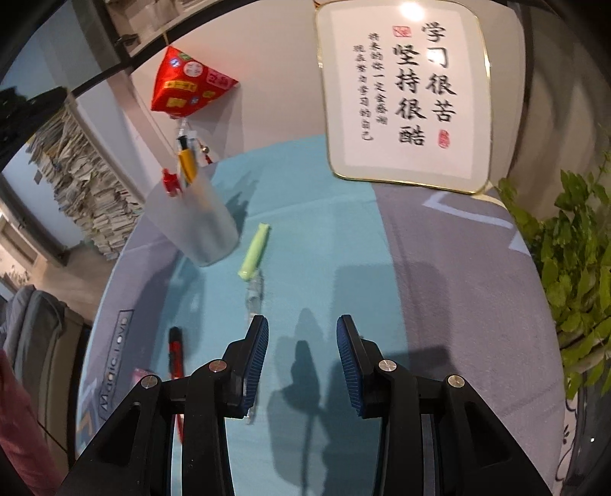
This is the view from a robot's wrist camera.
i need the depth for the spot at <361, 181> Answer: Roughly 26.3 centimeters.
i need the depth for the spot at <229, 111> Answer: Roughly 50.2 centimeters.
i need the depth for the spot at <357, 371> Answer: Roughly 7.6 centimeters.
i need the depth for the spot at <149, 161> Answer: Roughly 55.7 centimeters.
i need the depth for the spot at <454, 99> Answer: Roughly 16.2 centimeters.
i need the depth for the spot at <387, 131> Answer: Roughly 21.6 centimeters.
